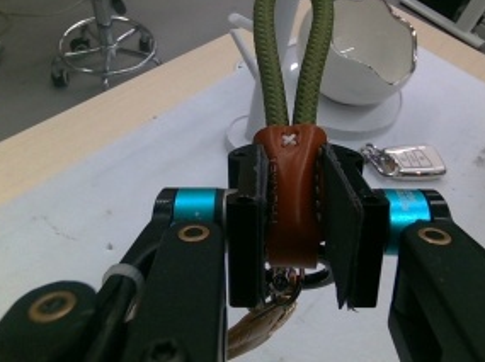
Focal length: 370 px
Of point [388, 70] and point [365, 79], point [388, 70] is lower.
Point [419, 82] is 0.0 cm above the table.
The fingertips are 20.4 cm off the table.
